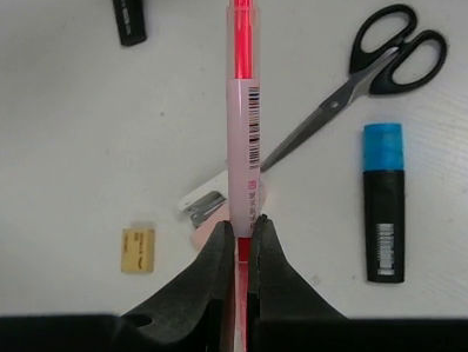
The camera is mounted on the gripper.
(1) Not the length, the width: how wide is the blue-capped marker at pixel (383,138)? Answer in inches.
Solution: 1.0
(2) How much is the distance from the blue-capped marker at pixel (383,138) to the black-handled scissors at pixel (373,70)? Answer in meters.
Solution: 0.053
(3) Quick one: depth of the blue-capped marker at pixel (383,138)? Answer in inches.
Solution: 12.1
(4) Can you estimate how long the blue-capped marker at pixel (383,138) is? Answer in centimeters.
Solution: 10.2
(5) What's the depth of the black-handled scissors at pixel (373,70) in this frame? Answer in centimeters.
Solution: 32.6
